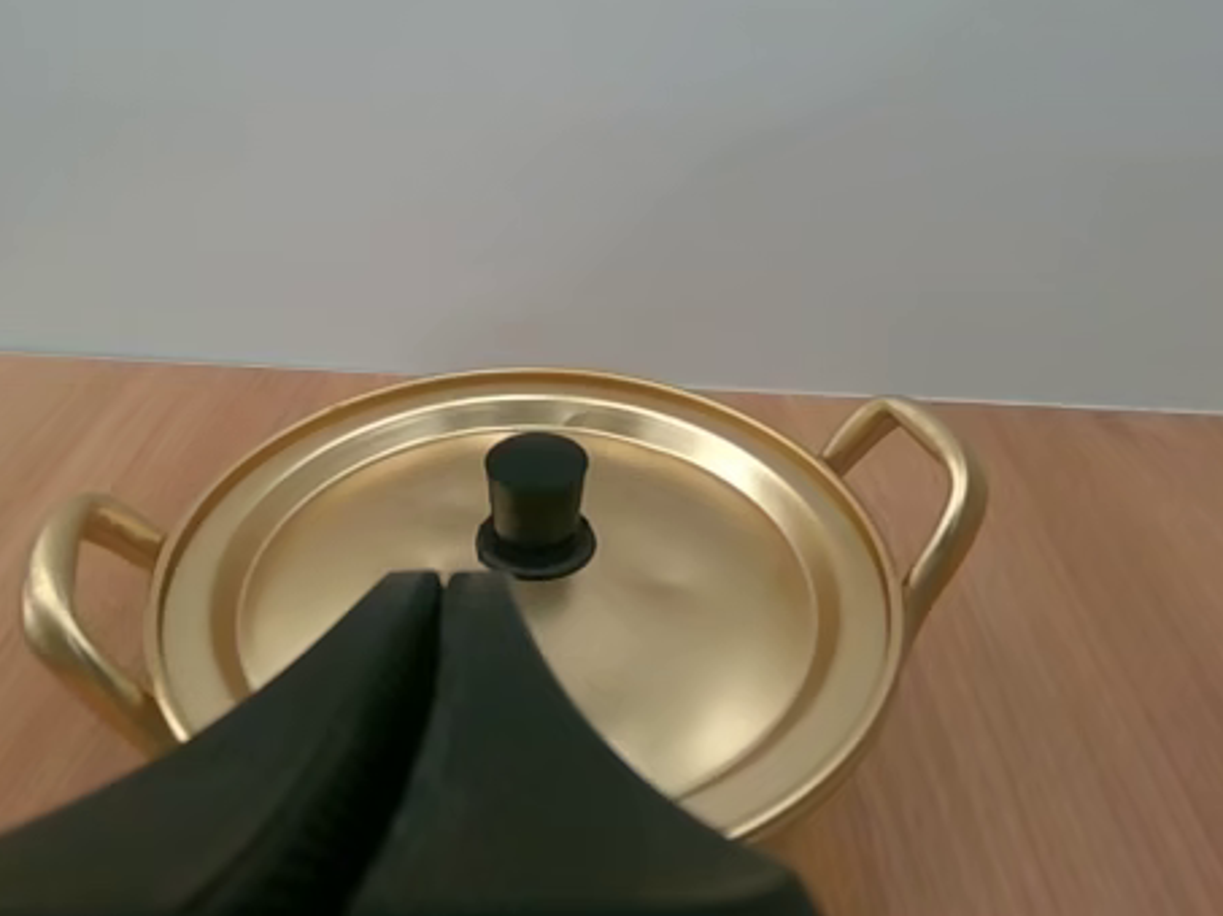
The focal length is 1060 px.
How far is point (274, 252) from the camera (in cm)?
42.7
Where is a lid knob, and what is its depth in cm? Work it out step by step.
Pixel: (533, 539)
Edges: (537, 433), (537, 579)
Span in the image = 579 - 433 = 146 px
Actual span ≈ 3.1 cm
Depth = focal length × actual span / span in the image = 1060 × 3.1 / 146 = 22.5 cm
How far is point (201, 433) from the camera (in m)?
0.410
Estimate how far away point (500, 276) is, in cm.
42.5
